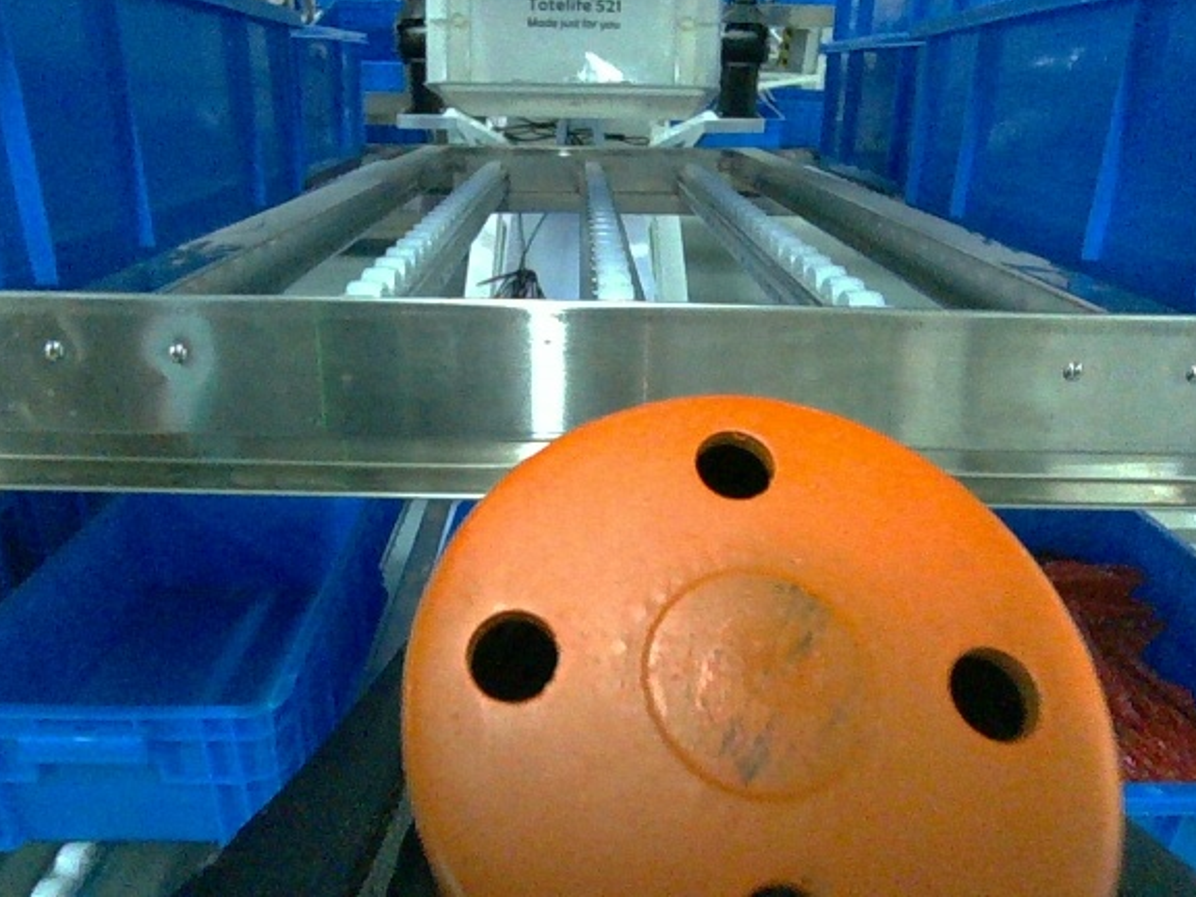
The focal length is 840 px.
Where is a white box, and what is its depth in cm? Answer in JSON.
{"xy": [576, 7], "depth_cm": 101.5}
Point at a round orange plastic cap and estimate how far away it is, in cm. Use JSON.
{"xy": [763, 659], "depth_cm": 6.8}
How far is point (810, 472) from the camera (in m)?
0.08
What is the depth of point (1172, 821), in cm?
66.9
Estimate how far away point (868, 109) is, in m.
0.98
